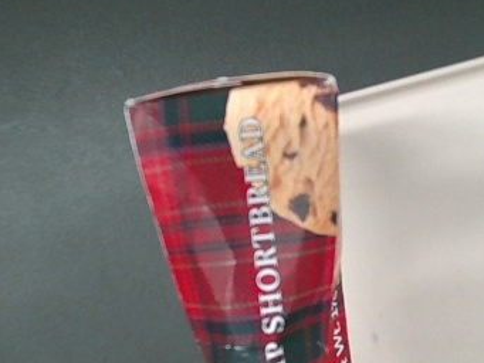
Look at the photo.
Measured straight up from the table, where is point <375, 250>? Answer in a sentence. Measured up from the table, point <375, 250> is at 0.0 inches.
